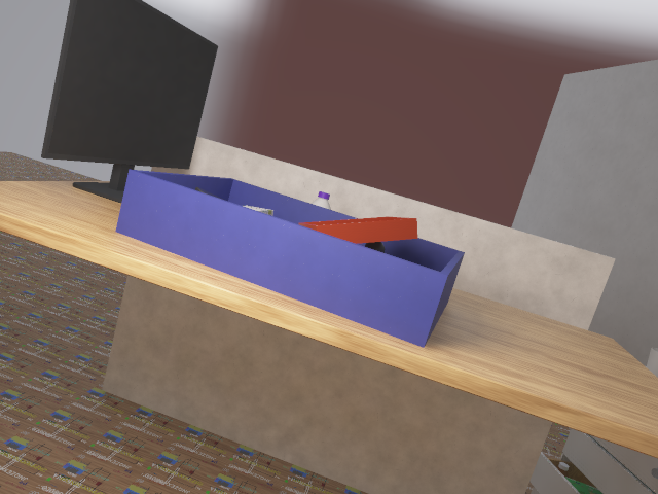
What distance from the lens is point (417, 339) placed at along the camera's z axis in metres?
0.849

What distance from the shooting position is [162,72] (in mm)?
1385

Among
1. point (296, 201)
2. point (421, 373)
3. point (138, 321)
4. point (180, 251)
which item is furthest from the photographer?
point (138, 321)

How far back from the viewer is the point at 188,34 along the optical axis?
1444mm

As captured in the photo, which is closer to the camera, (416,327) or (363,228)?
(416,327)

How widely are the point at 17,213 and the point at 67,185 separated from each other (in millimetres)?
388

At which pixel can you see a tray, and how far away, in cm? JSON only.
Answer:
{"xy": [368, 228], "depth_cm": 97.3}

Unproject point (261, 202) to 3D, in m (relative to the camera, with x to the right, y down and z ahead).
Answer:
(-0.166, -0.110, 1.332)

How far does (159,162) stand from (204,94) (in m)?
0.270

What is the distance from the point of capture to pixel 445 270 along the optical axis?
875 millimetres

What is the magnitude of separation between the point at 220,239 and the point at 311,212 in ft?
1.282

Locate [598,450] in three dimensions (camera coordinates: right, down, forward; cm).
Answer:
(86.1, 64.8, 174.4)

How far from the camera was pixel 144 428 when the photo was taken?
1.757 meters

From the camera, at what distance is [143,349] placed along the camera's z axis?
1858 millimetres

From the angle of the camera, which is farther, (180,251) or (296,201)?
(296,201)

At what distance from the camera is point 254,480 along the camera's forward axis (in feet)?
5.456

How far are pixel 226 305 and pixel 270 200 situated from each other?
51.8cm

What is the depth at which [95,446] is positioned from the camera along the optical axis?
1600 millimetres

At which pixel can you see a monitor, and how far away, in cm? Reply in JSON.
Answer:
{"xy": [126, 91], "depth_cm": 126.9}
